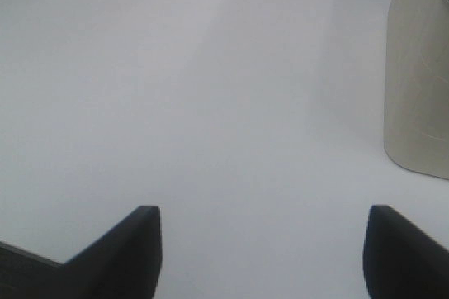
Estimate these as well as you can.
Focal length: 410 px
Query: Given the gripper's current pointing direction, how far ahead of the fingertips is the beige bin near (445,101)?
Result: 23.0 cm
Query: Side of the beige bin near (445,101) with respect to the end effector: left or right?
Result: right
